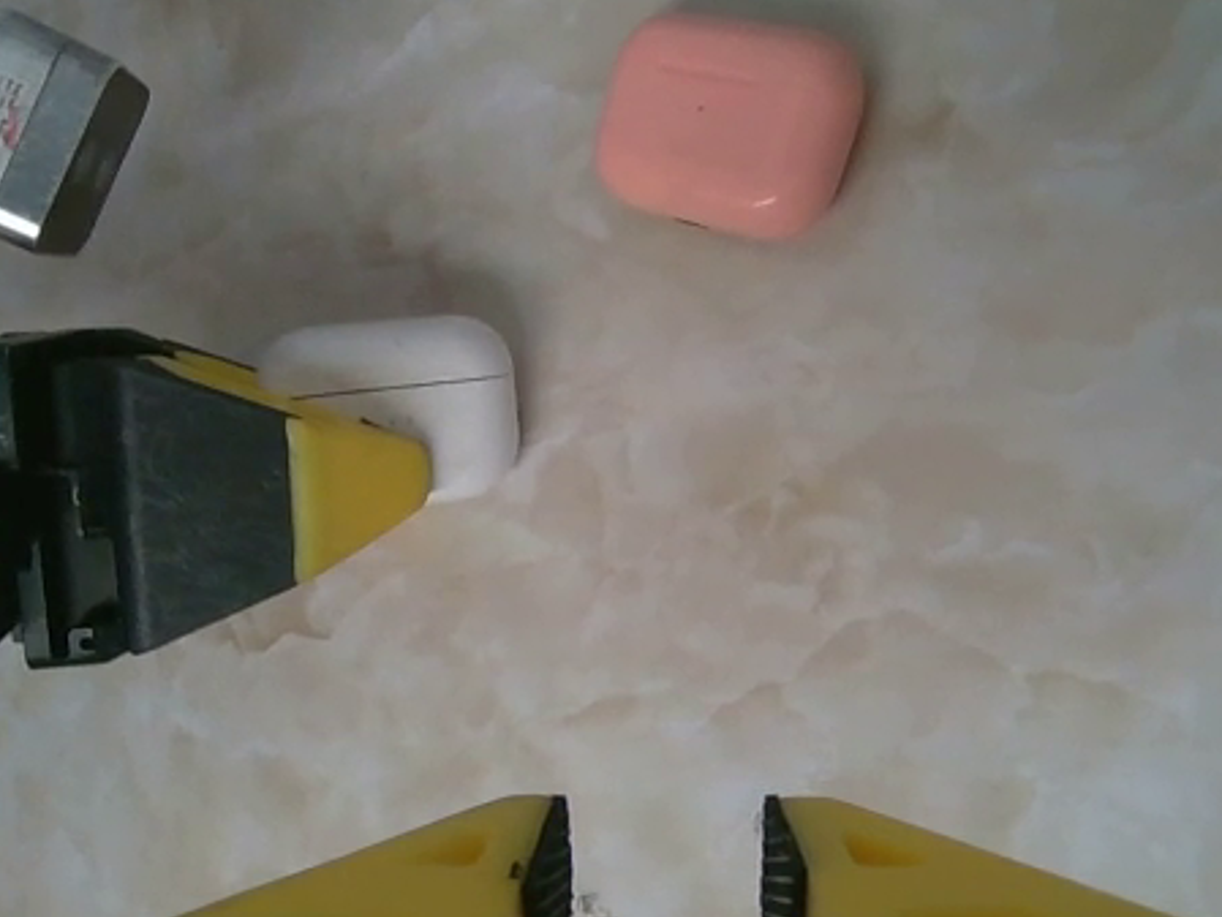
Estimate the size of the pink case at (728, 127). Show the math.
Real span: about 4.3 cm
Edges: (702, 224), (758, 23)
Span in the image = sqrt((758 - 702)^2 + (224 - 23)^2) = 209 px
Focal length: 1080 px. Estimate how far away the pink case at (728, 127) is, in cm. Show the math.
Distance = focal length * real span / span in the image = 1080 * 4.3 / 209 = 22.2 cm
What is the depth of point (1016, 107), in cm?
21.7
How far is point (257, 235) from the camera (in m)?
0.322
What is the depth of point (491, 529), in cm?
27.3
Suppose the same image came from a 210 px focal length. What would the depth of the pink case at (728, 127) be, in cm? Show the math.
Distance = focal length * real span / span in the image = 210 * 4.3 / 209 = 4.3 cm
